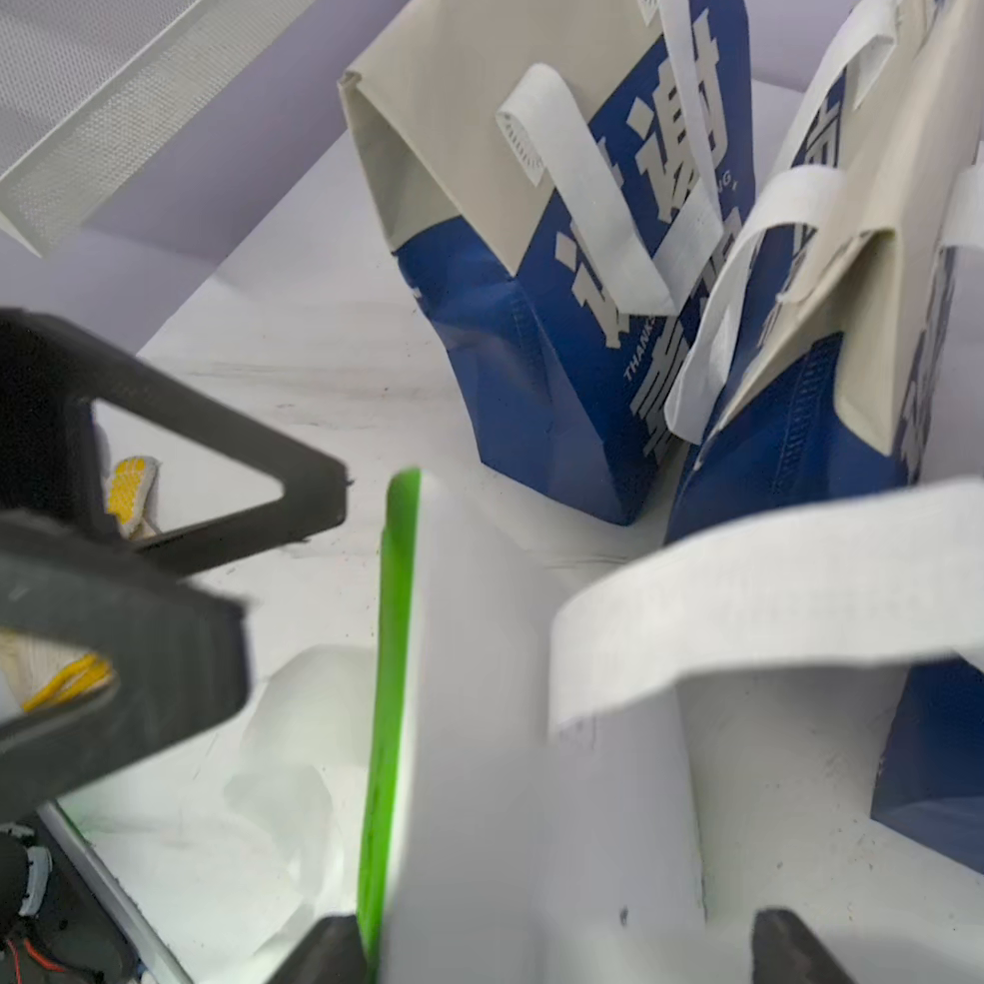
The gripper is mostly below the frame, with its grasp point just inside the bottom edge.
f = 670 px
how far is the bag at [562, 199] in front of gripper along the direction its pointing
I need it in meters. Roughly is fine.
That'd be 0.24 m.
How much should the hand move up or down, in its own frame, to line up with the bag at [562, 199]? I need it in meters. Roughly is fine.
Go 0.09 m up.
